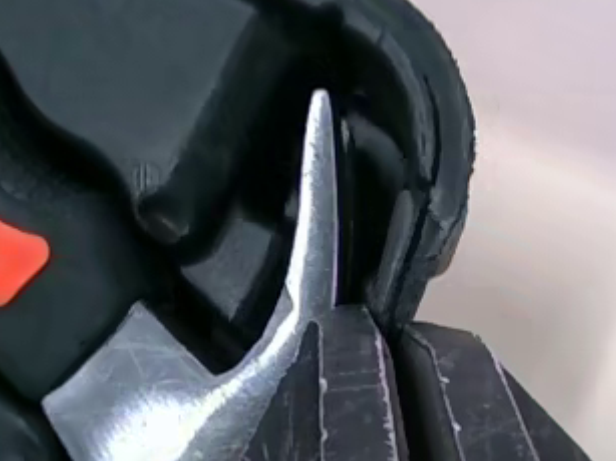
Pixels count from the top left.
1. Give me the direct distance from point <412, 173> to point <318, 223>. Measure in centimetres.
1.6
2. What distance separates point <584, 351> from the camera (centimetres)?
16.7
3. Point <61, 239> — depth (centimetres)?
12.9
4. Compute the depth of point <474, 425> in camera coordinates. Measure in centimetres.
7.4
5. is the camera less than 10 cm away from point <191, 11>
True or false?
False
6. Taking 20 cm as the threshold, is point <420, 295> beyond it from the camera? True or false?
False
